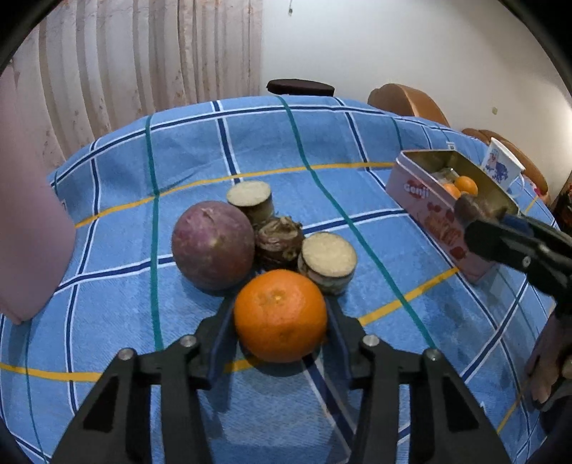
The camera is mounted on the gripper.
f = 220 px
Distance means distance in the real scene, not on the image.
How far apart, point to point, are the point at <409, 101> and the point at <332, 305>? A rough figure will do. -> Around 142 cm.
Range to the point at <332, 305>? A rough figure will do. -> Around 10 cm.
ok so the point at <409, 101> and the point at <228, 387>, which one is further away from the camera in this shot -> The point at <409, 101>.
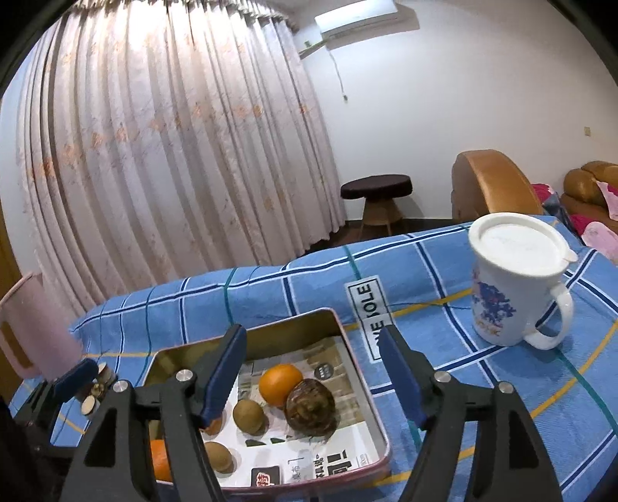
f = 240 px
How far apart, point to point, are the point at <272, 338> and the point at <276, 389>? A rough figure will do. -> Around 6 cm.
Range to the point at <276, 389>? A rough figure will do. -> Around 17 cm.
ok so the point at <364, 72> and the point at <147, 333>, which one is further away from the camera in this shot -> The point at <364, 72>.
